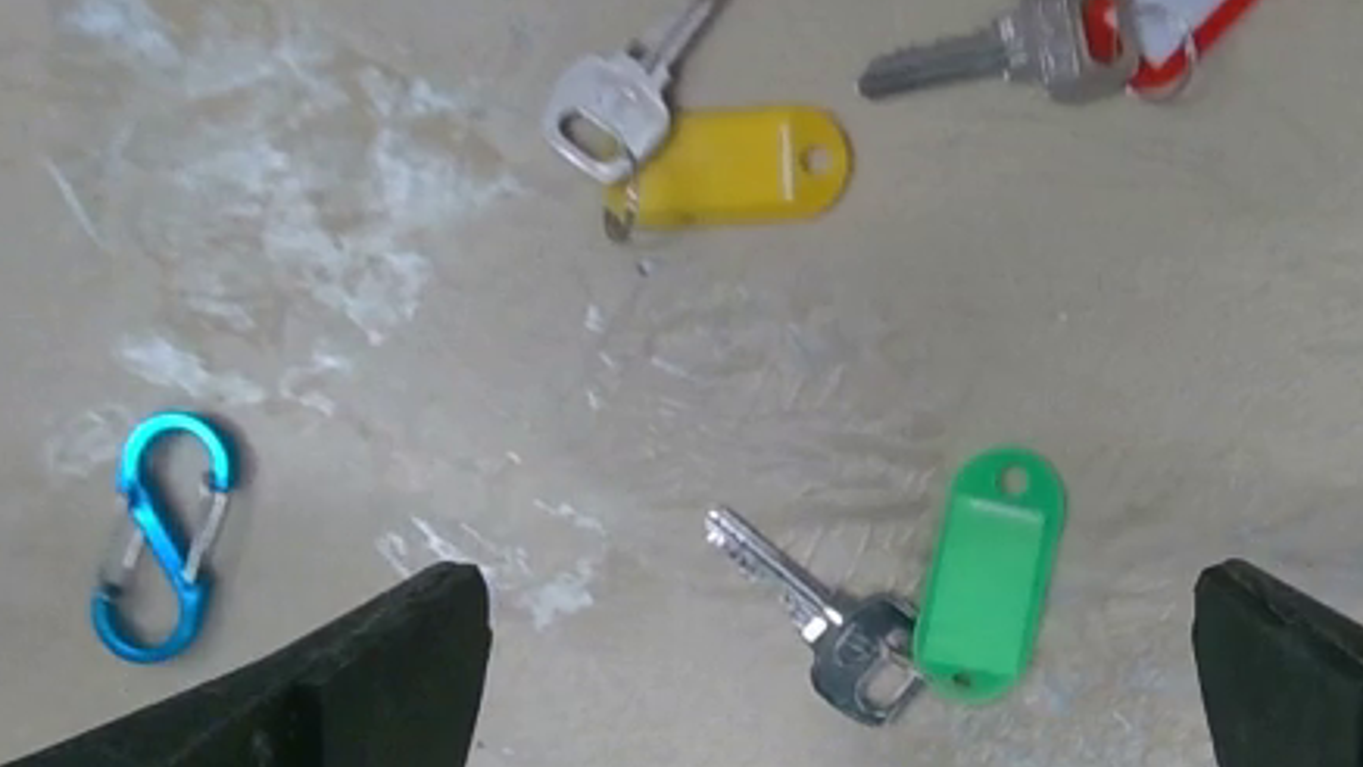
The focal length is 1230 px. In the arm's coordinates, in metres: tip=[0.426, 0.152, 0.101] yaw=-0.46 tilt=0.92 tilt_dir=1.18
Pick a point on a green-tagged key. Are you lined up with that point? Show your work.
Green-tagged key: pixel (940, 587)
Going straight down, the gripper lands at: (888, 552)
Error right in the picture ≈ 0.010 m
Error up in the picture ≈ -0.006 m
Picture right, in the arm's axes = (cos(yaw), sin(yaw)) = (cos(-0.46), sin(-0.46)) = (0.896, -0.444)
Picture up, in the arm's axes = (-sin(yaw), cos(yaw)) = (0.444, 0.896)
Move = error right × picture right + error up × picture up = 0.010 × (0.896, -0.444) + (-0.006) × (0.444, 0.896) = (0.006, -0.010) m
Target = tip + move = (0.426, 0.152) + (0.006, -0.010) = (0.432, 0.142) m
Length of the move = √(0.006² + (-0.010)²) = 0.012 m
Lined up (within 0.02 m)? 0.012 < 0.02, so yes
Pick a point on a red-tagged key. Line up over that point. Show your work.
Red-tagged key: pixel (1124, 7)
Going straight down, the gripper lands at: (888, 552)
Error right in the picture ≈ 0.046 m
Error up in the picture ≈ 0.102 m
Picture right, in the arm's axes = (cos(yaw), sin(yaw)) = (cos(-0.46), sin(-0.46)) = (0.896, -0.444)
Picture up, in the arm's axes = (-sin(yaw), cos(yaw)) = (0.444, 0.896)
Move = error right × picture right + error up × picture up = 0.046 × (0.896, -0.444) + 0.102 × (0.444, 0.896) = (0.087, 0.071) m
Target = tip + move = (0.426, 0.152) + (0.087, 0.071) = (0.513, 0.223) m
Length of the move = √(0.087² + 0.071²) = 0.112 m
Already lined up (within 0.02 m)? 0.112 ≥ 0.02, so no
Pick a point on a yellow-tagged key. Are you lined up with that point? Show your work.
Yellow-tagged key: pixel (706, 148)
Going straight down, the gripper lands at: (888, 552)
Error right in the picture ≈ -0.034 m
Error up in the picture ≈ 0.078 m
Picture right, in the arm's axes = (cos(yaw), sin(yaw)) = (cos(-0.46), sin(-0.46)) = (0.896, -0.444)
Picture up, in the arm's axes = (-sin(yaw), cos(yaw)) = (0.444, 0.896)
Move = error right × picture right + error up × picture up = -0.034 × (0.896, -0.444) + 0.078 × (0.444, 0.896) = (0.004, 0.085) m
Target = tip + move = (0.426, 0.152) + (0.004, 0.085) = (0.430, 0.237) m
Length of the move = √(0.004² + 0.085²) = 0.085 m
Lined up (within 0.02 m)? 0.085 ≥ 0.02, so no
